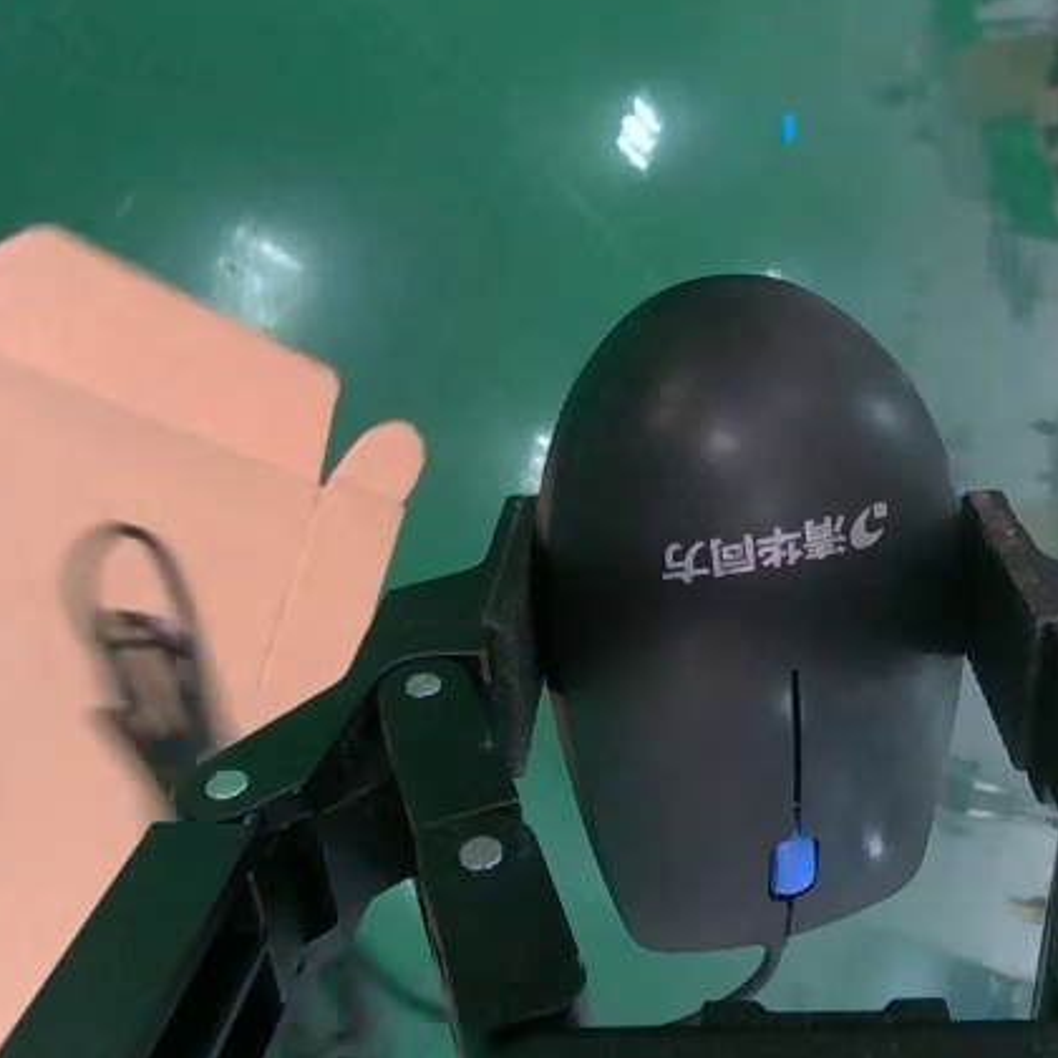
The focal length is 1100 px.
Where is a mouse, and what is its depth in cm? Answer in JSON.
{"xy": [746, 653], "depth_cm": 13.4}
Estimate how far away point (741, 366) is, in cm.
13.3
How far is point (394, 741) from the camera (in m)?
0.106
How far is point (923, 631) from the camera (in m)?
0.143
